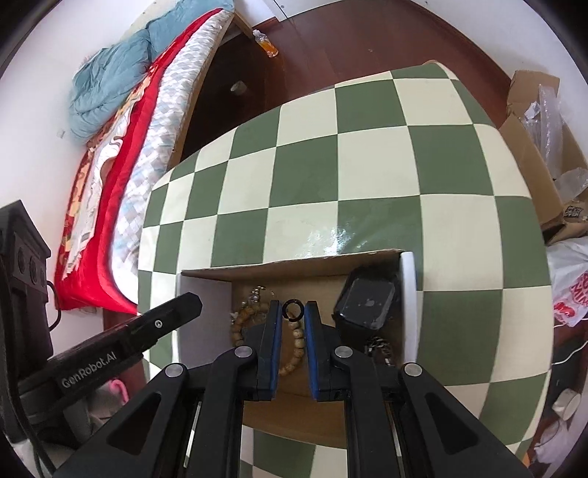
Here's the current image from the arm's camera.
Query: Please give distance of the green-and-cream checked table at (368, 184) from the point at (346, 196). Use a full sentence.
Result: distance from the green-and-cream checked table at (368, 184) to the point at (346, 196) is roughly 2.3 cm
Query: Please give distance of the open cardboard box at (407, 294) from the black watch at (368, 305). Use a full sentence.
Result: distance from the open cardboard box at (407, 294) to the black watch at (368, 305) is roughly 2.9 cm
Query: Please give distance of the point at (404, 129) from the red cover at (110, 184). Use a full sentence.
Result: distance from the point at (404, 129) to the red cover at (110, 184) is roughly 63.1 cm
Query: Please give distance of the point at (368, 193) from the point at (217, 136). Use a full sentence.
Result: distance from the point at (368, 193) to the point at (217, 136) is roughly 108.6 cm
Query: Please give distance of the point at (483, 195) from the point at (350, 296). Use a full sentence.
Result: distance from the point at (483, 195) to the point at (350, 296) is roughly 14.7 cm
